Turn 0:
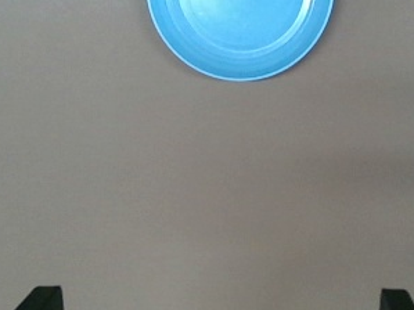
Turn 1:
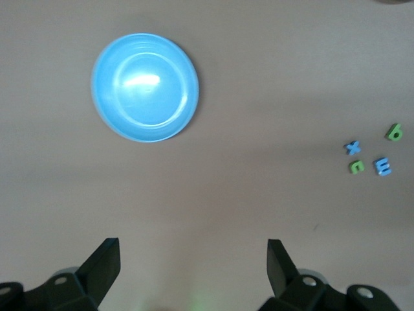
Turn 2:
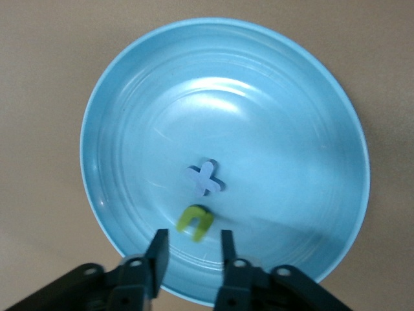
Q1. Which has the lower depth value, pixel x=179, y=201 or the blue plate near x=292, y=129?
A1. The blue plate near x=292, y=129

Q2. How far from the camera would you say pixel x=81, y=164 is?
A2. Roughly 19.4 centimetres

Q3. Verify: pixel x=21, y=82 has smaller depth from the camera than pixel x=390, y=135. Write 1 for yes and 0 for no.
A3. 0

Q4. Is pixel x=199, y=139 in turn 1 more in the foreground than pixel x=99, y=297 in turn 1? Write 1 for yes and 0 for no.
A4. 0

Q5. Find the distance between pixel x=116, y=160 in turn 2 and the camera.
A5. Roughly 20.0 centimetres

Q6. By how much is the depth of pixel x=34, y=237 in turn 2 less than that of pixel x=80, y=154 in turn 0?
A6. 37.1 centimetres

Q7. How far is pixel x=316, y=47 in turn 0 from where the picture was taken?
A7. Roughly 58.5 centimetres

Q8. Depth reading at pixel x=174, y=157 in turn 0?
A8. Roughly 63.5 centimetres

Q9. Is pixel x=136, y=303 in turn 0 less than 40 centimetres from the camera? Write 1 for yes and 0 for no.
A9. 0

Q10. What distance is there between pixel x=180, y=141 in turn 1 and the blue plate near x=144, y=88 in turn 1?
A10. Roughly 12.9 centimetres

